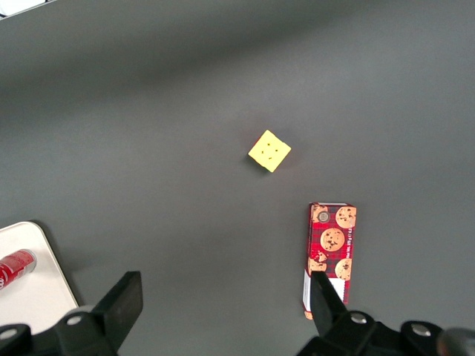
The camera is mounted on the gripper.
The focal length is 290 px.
Query: What's the actual width across the cube (centimetres)? Answer in JSON.
Result: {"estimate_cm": 5.8}
Query: Depth to the cube, please. (Unit: centimetres) Answer in JSON.
Result: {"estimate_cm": 51.7}
Query: I want to know how far the box is from the camera. (Unit: centimetres) Answer in JSON.
Result: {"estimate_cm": 56.5}
